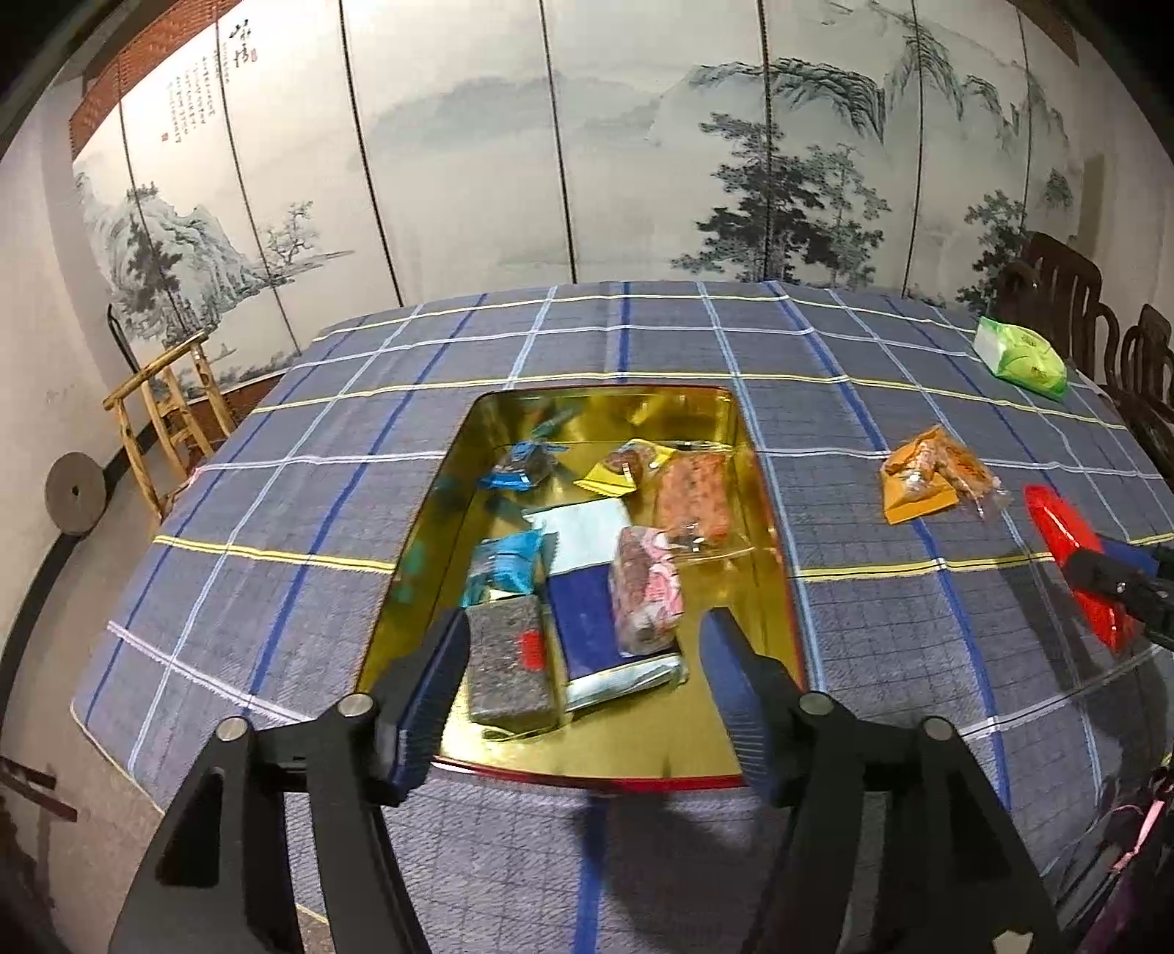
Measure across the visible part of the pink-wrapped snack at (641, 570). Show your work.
Real size ≈ 5.7 cm
Endpoints: (635, 526), (654, 651)
Apparent size = √((654 − 635)² + (651 − 526)²) = 126 px
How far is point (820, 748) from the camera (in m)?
0.061
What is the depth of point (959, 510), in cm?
24.7
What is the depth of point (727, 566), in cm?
24.2
